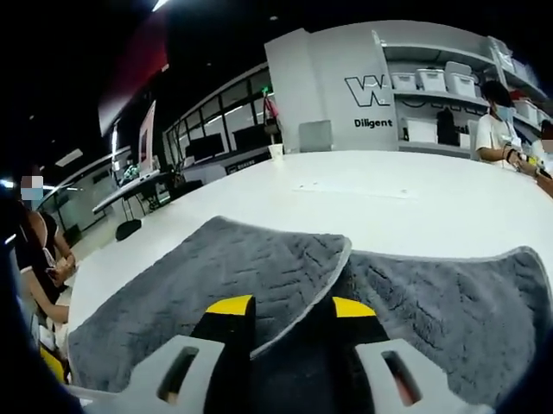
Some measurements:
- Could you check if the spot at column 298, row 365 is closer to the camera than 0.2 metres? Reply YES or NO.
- YES
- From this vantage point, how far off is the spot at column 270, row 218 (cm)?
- 30.1 centimetres
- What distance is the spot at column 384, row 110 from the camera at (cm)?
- 186.3 centimetres
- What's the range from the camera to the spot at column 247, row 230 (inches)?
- 9.9 inches
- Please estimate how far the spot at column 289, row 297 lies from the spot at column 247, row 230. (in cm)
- 13.4 centimetres
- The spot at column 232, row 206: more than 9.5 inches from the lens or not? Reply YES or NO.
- YES
